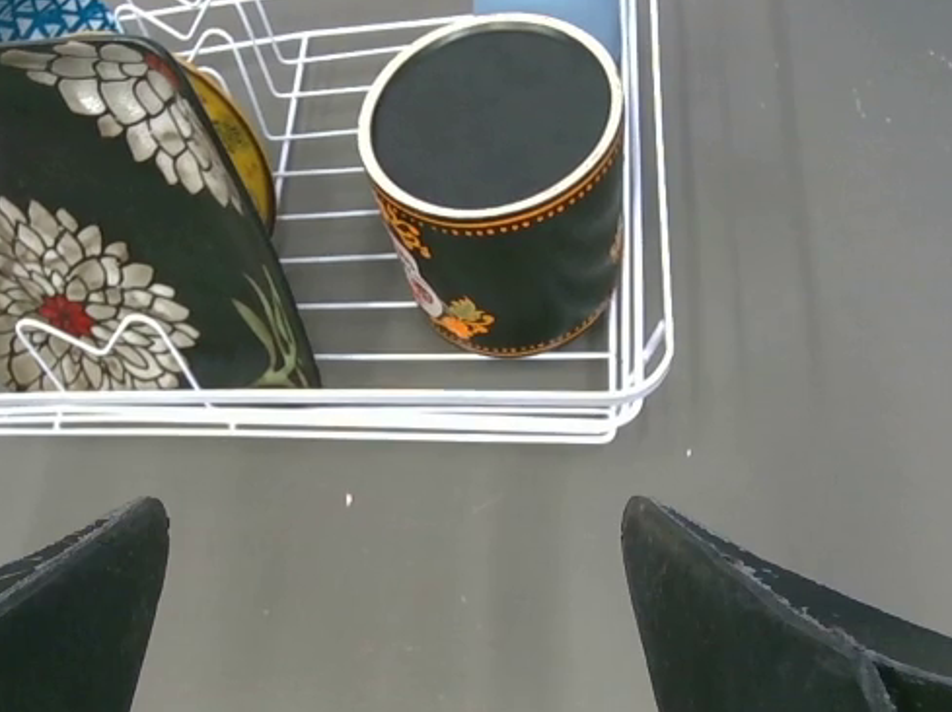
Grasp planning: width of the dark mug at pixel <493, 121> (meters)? About 0.096 meters across.
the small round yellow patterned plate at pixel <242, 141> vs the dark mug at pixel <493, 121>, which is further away I'd go with the small round yellow patterned plate.
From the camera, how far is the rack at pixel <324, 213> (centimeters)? I'd say 45.5 centimeters.
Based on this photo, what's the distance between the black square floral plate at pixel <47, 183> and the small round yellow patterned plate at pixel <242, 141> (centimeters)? Looks like 10.1 centimeters.
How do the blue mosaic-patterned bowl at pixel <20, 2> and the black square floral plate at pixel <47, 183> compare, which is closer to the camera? The black square floral plate, by the look of it.
